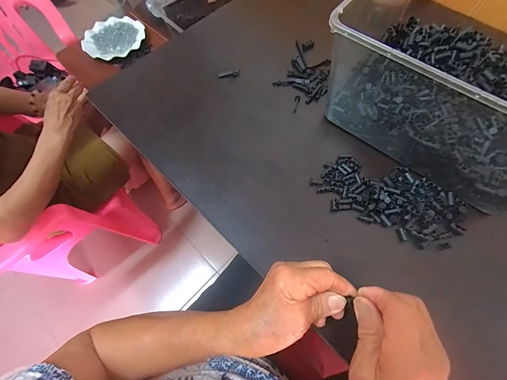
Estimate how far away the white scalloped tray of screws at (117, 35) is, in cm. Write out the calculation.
Edges: (81, 45), (145, 31)
Actual size ≈ 20.9 cm
Size in pixels = sqrt((145 - 81)^2 + (45 - 31)^2) = 66 px
Focal length ≈ 240 px
Distance from the camera = focal length * actual size / size in pixels = 240 * 20.9 / 66 = 76.0 cm
